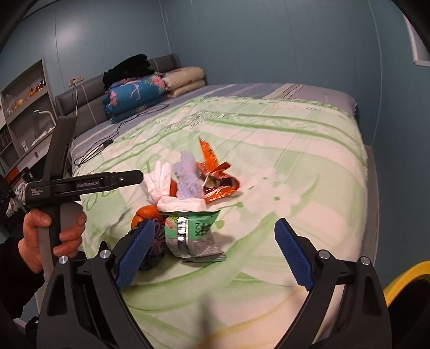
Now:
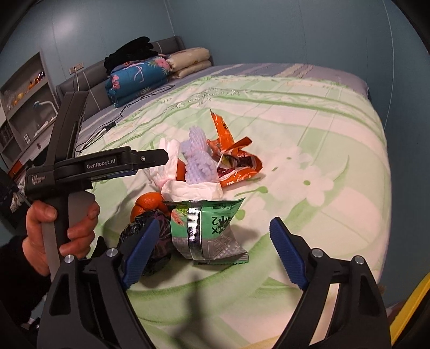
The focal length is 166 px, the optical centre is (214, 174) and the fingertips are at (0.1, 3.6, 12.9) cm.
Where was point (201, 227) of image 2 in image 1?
[188, 231]
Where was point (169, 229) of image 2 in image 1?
[164, 232]
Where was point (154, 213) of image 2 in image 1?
[152, 221]
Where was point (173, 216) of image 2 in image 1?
[166, 222]
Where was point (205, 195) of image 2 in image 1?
[191, 208]
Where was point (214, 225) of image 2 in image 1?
[197, 229]
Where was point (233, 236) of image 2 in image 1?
[213, 240]
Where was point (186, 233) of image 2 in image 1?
[177, 235]
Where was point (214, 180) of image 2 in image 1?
[200, 196]
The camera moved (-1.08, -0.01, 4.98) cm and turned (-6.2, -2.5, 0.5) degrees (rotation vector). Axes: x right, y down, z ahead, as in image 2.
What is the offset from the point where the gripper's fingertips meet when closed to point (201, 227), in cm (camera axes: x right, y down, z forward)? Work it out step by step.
Match in image 1: (188, 231)
Lens distortion: too large to triangulate
Estimated depth: about 13.3 cm
Right of the camera: about -1.1 cm
Down from the camera: about 4.5 cm
From the fingertips = (right, down, depth) - fingertips = (-1.1, 4.5, 13.3) - (0.1, 3.6, 12.9) = (-1.2, 0.9, 0.4) cm
Between the fingers? yes
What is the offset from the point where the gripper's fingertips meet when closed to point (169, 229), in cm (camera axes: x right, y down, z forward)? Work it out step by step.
Match in image 1: (164, 232)
Lens distortion: too large to triangulate
Estimated depth: about 13.9 cm
Right of the camera: about -4.0 cm
Down from the camera: about 4.9 cm
From the fingertips = (right, down, depth) - fingertips = (-4.0, 4.9, 13.9) - (0.1, 3.6, 12.9) = (-4.1, 1.3, 1.0) cm
Between the fingers? maybe
